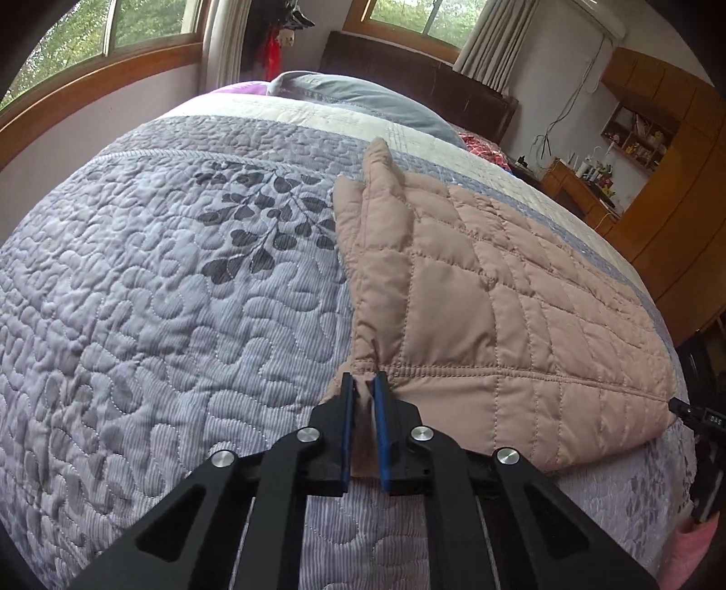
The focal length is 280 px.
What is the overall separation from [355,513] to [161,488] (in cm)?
10.0

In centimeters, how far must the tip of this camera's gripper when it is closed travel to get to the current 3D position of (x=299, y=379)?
3.8

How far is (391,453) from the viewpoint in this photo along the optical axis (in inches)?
2.88

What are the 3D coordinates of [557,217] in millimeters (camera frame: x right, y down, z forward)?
(439, -205, 489)

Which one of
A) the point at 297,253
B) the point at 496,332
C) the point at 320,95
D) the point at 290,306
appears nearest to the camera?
the point at 496,332

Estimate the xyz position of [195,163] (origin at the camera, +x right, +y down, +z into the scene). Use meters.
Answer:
(-0.183, -0.159, 0.235)

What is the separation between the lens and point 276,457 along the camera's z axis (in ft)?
0.217

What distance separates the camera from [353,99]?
67.5 centimetres

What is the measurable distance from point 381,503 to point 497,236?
0.700ft

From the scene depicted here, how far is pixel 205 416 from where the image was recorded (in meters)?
0.119

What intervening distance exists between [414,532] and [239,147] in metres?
0.397

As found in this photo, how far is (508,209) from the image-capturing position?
26.1 cm

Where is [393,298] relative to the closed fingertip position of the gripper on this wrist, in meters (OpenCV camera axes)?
(0.016, -0.040, 0.010)

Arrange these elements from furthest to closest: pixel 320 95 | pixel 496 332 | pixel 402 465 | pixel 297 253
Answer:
pixel 320 95, pixel 297 253, pixel 496 332, pixel 402 465

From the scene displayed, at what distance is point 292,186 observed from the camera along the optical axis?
25.0 centimetres

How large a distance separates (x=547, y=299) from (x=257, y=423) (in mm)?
214

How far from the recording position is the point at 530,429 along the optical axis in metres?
0.122

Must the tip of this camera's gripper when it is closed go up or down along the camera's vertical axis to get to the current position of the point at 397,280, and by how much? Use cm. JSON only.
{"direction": "up", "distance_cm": 5.0}

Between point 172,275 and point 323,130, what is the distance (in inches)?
13.95

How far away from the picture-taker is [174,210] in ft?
0.625

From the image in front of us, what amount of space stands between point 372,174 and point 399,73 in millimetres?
2435

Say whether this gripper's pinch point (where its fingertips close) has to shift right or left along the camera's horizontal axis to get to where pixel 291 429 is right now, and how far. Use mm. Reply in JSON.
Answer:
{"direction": "left", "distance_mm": 36}

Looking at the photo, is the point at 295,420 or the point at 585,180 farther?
the point at 585,180

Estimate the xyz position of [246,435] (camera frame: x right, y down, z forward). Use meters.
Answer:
(-0.058, 0.064, 0.121)

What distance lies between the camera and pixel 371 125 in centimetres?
45.4

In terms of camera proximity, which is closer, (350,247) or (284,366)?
(284,366)

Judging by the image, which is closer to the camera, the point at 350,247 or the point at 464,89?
the point at 350,247
